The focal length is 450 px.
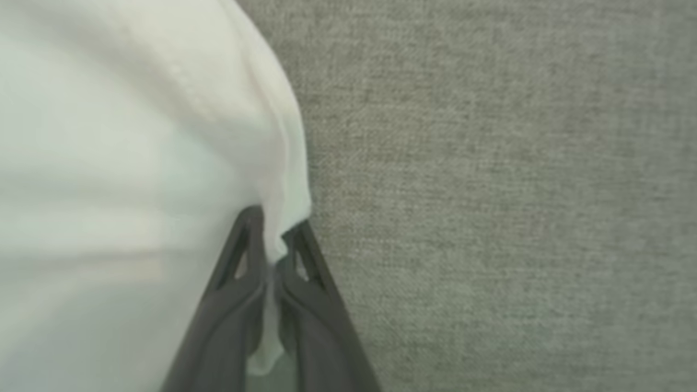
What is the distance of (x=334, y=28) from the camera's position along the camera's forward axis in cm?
9.2

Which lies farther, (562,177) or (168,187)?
(562,177)

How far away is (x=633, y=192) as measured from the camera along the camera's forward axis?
113 mm

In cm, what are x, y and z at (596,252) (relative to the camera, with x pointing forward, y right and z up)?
(11.3, 5.4, -1.2)

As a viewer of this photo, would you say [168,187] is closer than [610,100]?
Yes

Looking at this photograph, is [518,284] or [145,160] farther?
[518,284]

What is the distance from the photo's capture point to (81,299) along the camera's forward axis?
8.9 cm

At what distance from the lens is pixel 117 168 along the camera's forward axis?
0.277 ft

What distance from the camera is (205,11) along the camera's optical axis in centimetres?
8.4

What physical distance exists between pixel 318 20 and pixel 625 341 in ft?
0.334

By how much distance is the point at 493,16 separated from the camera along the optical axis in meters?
0.100

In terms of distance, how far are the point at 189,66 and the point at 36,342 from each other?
0.069 meters

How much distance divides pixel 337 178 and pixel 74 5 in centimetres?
6.3

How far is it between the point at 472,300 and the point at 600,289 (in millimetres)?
30

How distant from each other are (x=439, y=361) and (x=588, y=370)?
36mm

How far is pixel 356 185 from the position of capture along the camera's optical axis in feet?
0.320

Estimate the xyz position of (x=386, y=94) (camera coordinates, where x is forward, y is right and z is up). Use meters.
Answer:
(0.096, 0.008, 0.021)

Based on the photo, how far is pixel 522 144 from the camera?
105mm

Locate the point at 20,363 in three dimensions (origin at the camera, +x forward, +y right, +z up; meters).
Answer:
(0.088, -0.072, -0.038)

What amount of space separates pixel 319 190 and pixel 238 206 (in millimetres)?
17

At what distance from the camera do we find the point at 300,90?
9.2 cm
